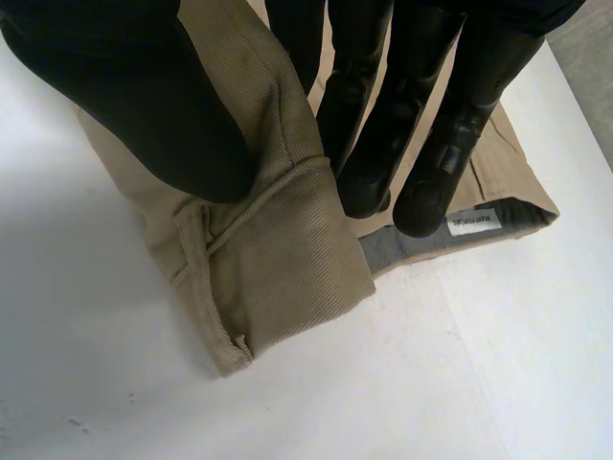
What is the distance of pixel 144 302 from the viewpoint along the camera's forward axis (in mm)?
138

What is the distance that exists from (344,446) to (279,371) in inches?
1.81

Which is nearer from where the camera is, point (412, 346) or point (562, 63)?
point (412, 346)

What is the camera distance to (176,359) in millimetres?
138

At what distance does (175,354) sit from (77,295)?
1.56 inches

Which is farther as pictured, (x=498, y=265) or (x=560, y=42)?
(x=560, y=42)

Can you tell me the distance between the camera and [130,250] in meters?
0.141

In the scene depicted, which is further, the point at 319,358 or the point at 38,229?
the point at 319,358

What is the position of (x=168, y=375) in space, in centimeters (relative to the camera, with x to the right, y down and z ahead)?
(-4.9, 5.3, 13.5)

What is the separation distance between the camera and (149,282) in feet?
0.462

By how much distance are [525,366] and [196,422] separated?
9.66 inches

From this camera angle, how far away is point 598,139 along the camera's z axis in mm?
599

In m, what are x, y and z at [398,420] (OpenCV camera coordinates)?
(0.048, 0.097, 0.189)

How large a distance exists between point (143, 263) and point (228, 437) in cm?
7.2

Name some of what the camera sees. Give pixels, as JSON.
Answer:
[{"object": "small white label", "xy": [471, 223]}, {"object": "tan cloth", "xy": [279, 260]}]

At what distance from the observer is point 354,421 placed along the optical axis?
17.3 cm

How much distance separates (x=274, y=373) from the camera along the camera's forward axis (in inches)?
6.21

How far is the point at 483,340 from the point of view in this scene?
0.250 m
